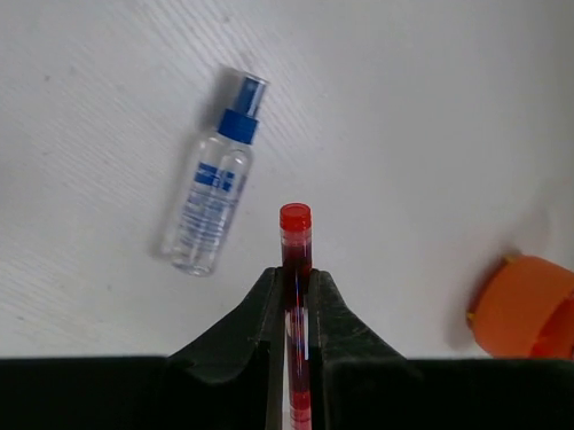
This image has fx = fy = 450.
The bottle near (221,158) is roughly 38 mm across.
